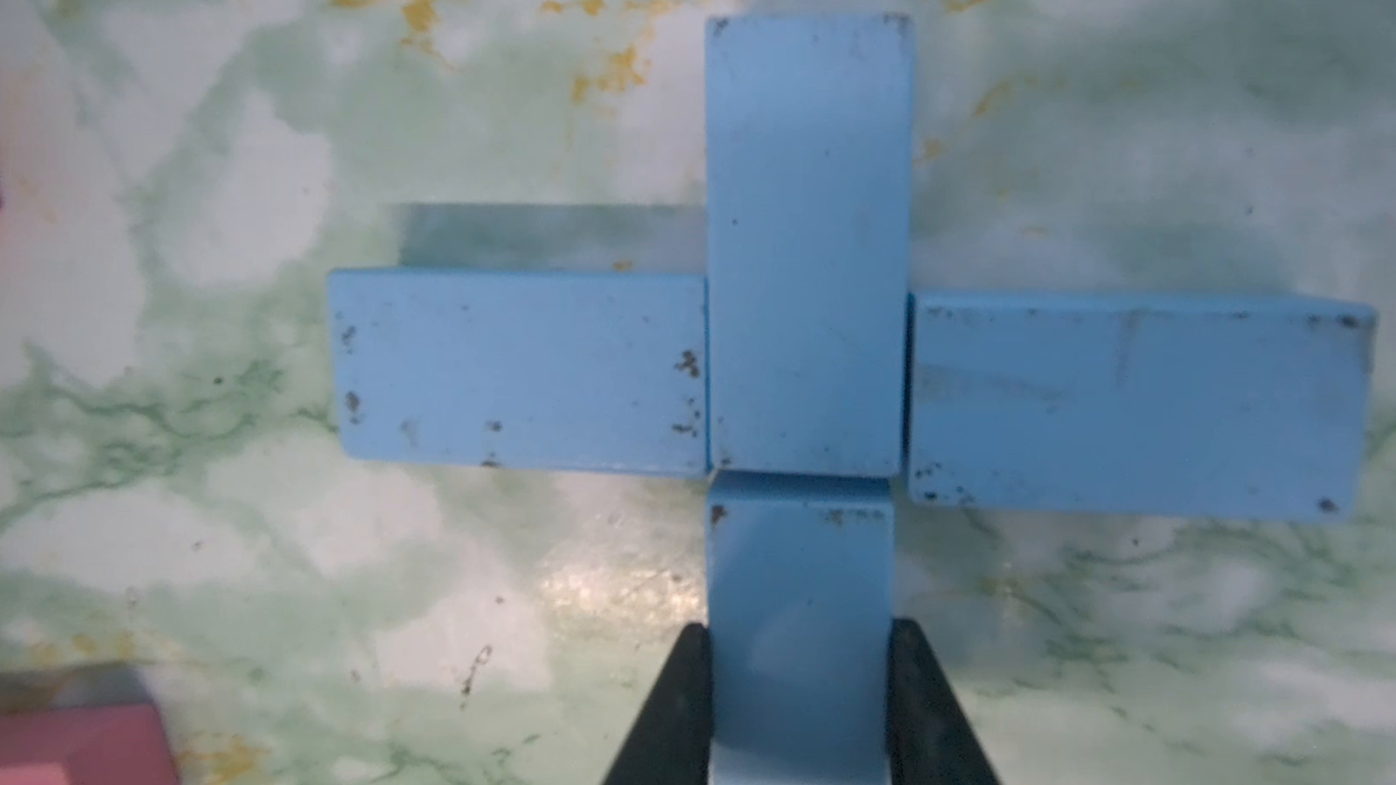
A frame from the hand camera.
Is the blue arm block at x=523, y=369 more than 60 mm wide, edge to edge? No.
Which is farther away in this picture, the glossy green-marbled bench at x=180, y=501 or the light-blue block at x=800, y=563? glossy green-marbled bench
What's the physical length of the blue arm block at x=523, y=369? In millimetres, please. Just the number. 60
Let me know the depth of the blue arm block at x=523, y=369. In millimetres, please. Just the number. 91
